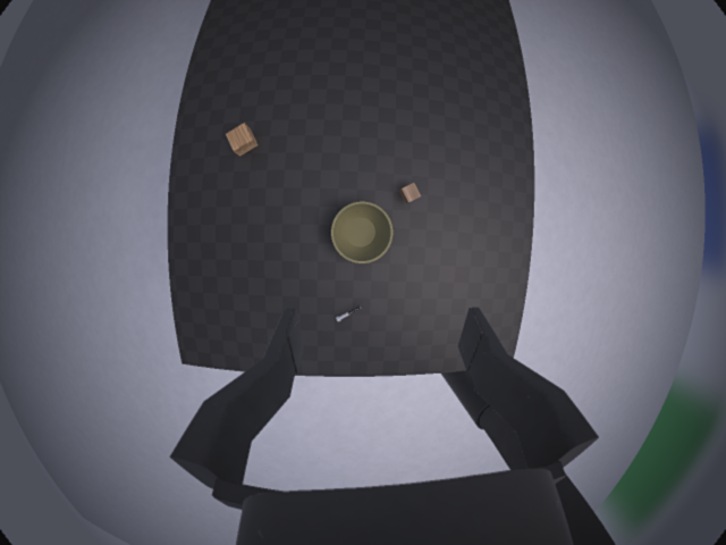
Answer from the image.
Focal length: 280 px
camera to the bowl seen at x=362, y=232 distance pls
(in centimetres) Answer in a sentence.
The camera is separated from the bowl seen at x=362, y=232 by 42.6 cm.
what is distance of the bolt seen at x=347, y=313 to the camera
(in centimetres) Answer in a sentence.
The camera sees the bolt seen at x=347, y=313 at a depth of 44.2 cm.
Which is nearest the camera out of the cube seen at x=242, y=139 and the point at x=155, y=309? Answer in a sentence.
Between the cube seen at x=242, y=139 and the point at x=155, y=309, the one closer to the camera is the cube seen at x=242, y=139.
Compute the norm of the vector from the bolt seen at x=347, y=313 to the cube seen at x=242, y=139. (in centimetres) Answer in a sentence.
The estimated distance from the cube seen at x=242, y=139 to the bolt seen at x=347, y=313 is 32.1 cm.
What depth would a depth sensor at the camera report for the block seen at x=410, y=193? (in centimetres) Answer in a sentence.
The z-distance from the camera to the block seen at x=410, y=193 is 40.5 cm.
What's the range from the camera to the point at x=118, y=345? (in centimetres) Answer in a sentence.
Along the camera's viewing axis, the point at x=118, y=345 is 111.6 cm out.
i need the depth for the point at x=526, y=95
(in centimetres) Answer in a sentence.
In camera coordinates, the point at x=526, y=95 has a depth of 41.1 cm.
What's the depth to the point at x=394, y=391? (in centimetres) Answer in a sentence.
Measured from the camera, the point at x=394, y=391 is 129.4 cm away.
